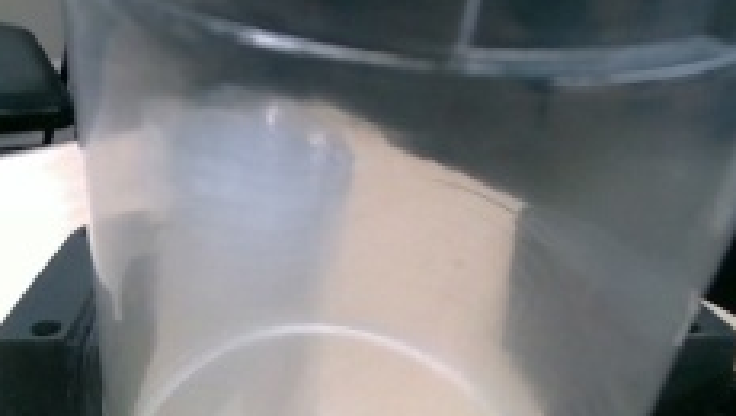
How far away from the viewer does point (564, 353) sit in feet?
0.212

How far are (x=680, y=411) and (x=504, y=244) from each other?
3.9cm

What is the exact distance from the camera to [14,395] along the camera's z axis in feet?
0.224

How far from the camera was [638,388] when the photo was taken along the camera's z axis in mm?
72

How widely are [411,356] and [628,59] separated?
0.095 ft

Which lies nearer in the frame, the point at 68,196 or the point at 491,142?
the point at 491,142

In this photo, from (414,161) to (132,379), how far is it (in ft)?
0.122

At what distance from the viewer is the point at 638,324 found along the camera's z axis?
0.067 m

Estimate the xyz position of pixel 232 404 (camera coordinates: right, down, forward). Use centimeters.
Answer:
(-1.3, 1.8, 6.4)

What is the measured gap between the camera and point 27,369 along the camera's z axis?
6.8cm

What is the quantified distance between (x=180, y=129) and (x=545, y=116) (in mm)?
27

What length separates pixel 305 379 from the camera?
6.2 centimetres

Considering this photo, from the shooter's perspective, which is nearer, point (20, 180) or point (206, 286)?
point (206, 286)

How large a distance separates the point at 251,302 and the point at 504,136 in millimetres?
25

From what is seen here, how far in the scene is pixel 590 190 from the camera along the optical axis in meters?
0.056

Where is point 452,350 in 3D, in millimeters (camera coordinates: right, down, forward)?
(7, 12, 62)

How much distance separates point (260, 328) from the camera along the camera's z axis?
60mm

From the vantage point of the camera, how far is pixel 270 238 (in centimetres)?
5.6

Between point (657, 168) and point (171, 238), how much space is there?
0.039 meters

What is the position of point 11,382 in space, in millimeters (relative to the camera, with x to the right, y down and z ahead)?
(-37, 18, 68)
